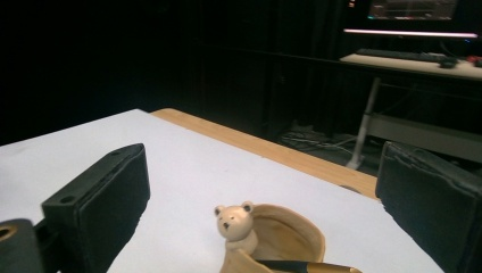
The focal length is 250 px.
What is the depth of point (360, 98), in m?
1.871
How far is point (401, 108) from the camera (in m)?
1.664
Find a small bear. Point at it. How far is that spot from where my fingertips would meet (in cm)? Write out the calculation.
Where the fingertips would meet: pixel (260, 150), depth: about 11.2 cm
Small bear: pixel (234, 217), depth: about 18.2 cm
Forward = object depth - fingertip depth = 18.2 - 11.2 = 7.0 cm
Right of the fingertips: about -1.3 cm
Down from the fingertips: about 5.3 cm
Straight-line distance = sqrt(forward^2 + right^2 + down^2) = sqrt(7.0^2 + (-1.3)^2 + 5.3^2) = 8.9 cm
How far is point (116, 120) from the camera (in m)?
0.587
